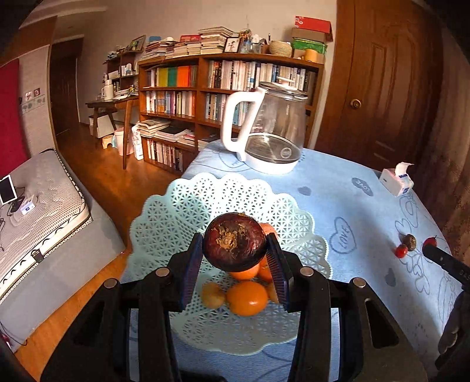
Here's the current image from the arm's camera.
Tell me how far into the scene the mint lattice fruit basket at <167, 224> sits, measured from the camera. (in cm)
20.3 centimetres
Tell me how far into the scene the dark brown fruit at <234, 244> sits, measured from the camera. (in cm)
10.9 centimetres
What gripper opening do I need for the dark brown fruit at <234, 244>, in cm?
4.1 centimetres
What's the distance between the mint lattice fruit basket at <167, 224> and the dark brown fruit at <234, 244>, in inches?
4.8 inches
